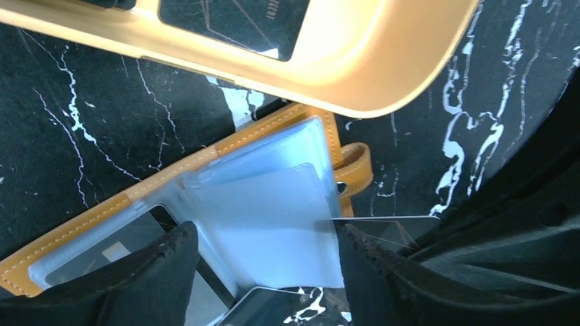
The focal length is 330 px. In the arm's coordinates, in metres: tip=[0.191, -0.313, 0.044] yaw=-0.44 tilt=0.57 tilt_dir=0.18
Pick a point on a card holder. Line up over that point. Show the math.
Card holder: pixel (260, 207)
Spot straight below the gripper: (255, 213)
Gap right in the picture ~ 0.002 m
Gap up in the picture ~ 0.002 m
Picture right, in the arm's axes = (cos(yaw), sin(yaw)) = (cos(-0.44), sin(-0.44)) = (0.905, -0.426)
Picture up, in the arm's axes = (-sin(yaw), cos(yaw)) = (0.426, 0.905)
Move = gap right * picture right + gap up * picture up = 0.002 * (0.905, -0.426) + 0.002 * (0.426, 0.905) = (0.003, 0.001) m
Target = tip + move = (0.191, -0.313) + (0.003, 0.001) = (0.194, -0.312) m
Length of the move = sqrt(0.003**2 + 0.001**2) = 0.003 m
Lined up to begin with (within 0.02 m)? 0.003 < 0.02, so yes
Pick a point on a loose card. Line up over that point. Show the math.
Loose card: pixel (283, 323)
Spot straight below the gripper: (255, 213)
Gap right in the picture ~ 0.027 m
Gap up in the picture ~ -0.123 m
Picture right, in the arm's axes = (cos(yaw), sin(yaw)) = (cos(-0.44), sin(-0.44)) = (0.905, -0.426)
Picture up, in the arm's axes = (-sin(yaw), cos(yaw)) = (0.426, 0.905)
Move = gap right * picture right + gap up * picture up = 0.027 * (0.905, -0.426) + (-0.123) * (0.426, 0.905) = (-0.028, -0.123) m
Target = tip + move = (0.191, -0.313) + (-0.028, -0.123) = (0.163, -0.436) m
Length of the move = sqrt((-0.028)**2 + (-0.123)**2) = 0.126 m
Lined up to begin with (within 0.02 m)? 0.126 >= 0.02, so no
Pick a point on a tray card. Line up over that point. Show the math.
Tray card: pixel (236, 23)
Spot straight below the gripper: (255, 213)
Gap right in the picture ~ -0.003 m
Gap up in the picture ~ 0.081 m
Picture right, in the arm's axes = (cos(yaw), sin(yaw)) = (cos(-0.44), sin(-0.44)) = (0.905, -0.426)
Picture up, in the arm's axes = (-sin(yaw), cos(yaw)) = (0.426, 0.905)
Move = gap right * picture right + gap up * picture up = -0.003 * (0.905, -0.426) + 0.081 * (0.426, 0.905) = (0.032, 0.075) m
Target = tip + move = (0.191, -0.313) + (0.032, 0.075) = (0.223, -0.238) m
Length of the move = sqrt(0.032**2 + 0.075**2) = 0.082 m
Lined up to begin with (within 0.02 m)? 0.082 >= 0.02, so no
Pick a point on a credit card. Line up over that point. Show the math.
Credit card: pixel (383, 228)
Spot straight below the gripper: (255, 213)
Gap right in the picture ~ 0.046 m
Gap up in the picture ~ -0.002 m
Picture right, in the arm's axes = (cos(yaw), sin(yaw)) = (cos(-0.44), sin(-0.44)) = (0.905, -0.426)
Picture up, in the arm's axes = (-sin(yaw), cos(yaw)) = (0.426, 0.905)
Move = gap right * picture right + gap up * picture up = 0.046 * (0.905, -0.426) + (-0.002) * (0.426, 0.905) = (0.041, -0.021) m
Target = tip + move = (0.191, -0.313) + (0.041, -0.021) = (0.232, -0.334) m
Length of the move = sqrt(0.041**2 + (-0.021)**2) = 0.046 m
Lined up to begin with (within 0.02 m)? 0.046 >= 0.02, so no
